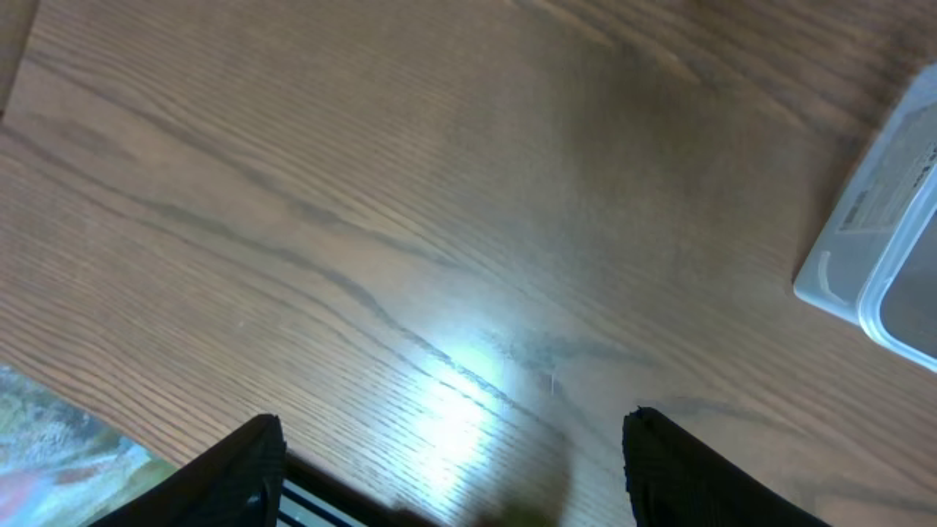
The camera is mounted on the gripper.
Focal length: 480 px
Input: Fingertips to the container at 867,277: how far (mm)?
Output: 232 millimetres.
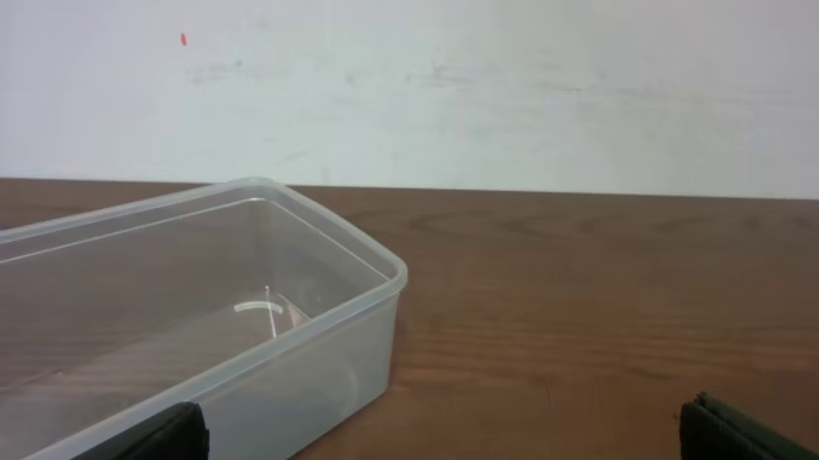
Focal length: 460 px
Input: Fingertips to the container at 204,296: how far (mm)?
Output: 331 millimetres.
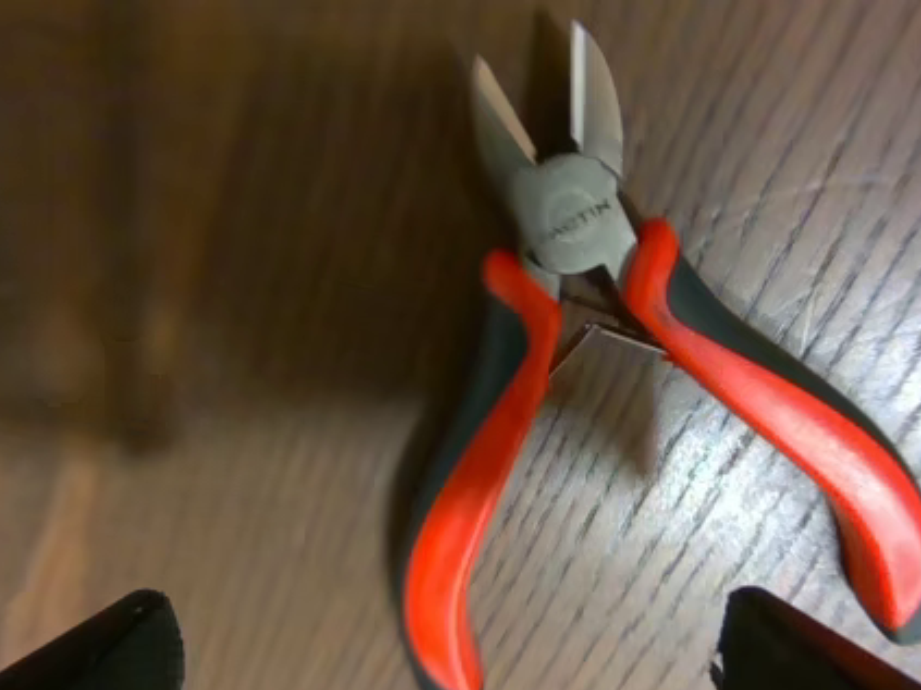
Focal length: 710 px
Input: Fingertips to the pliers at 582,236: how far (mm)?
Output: 58 millimetres.
